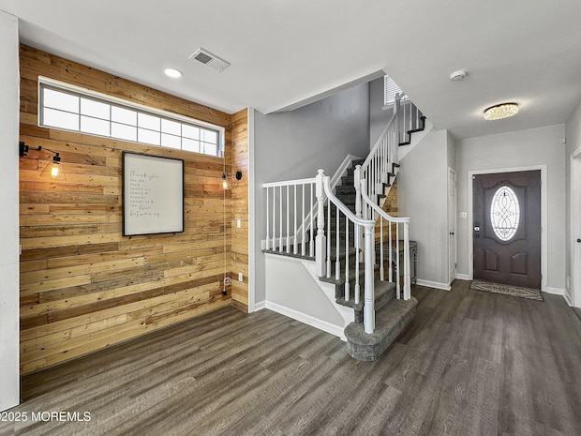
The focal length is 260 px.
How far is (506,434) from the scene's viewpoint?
1.57 meters

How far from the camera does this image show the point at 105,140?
2604mm

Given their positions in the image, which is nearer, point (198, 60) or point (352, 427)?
point (352, 427)

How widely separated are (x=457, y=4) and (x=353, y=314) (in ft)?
8.73

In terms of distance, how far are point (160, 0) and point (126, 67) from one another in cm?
110

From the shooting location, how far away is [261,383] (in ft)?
6.76

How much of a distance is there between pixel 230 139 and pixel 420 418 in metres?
3.62

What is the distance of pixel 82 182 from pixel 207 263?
5.34 feet

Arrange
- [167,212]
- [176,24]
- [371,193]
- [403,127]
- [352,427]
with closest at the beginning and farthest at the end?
1. [352,427]
2. [176,24]
3. [167,212]
4. [371,193]
5. [403,127]

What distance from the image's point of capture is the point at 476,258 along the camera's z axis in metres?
4.80

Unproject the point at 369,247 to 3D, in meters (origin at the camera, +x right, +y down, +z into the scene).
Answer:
(0.77, 0.28, 2.51)

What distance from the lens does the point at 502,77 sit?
2652mm

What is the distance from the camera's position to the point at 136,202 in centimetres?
280

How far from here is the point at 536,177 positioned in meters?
4.28

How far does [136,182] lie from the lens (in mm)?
2799

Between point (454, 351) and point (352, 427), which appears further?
point (454, 351)

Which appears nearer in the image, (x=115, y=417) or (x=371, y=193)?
(x=115, y=417)

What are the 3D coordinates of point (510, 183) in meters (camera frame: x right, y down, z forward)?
(3.82, -0.60, 4.48)

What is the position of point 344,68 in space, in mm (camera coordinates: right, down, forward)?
(525, -1452, 2516)

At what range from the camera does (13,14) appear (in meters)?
1.86

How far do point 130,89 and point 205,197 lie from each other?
4.65ft

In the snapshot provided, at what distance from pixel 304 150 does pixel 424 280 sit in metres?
3.16

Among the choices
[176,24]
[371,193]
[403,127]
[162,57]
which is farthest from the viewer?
[403,127]
